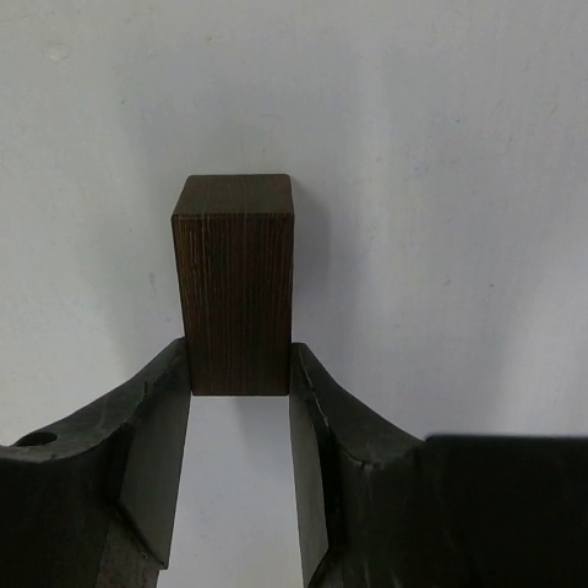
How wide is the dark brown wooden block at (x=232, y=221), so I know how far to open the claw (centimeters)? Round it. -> 3 cm
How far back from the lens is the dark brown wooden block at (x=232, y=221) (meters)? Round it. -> 0.12 m
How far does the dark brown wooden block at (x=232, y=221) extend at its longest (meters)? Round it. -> 0.07 m
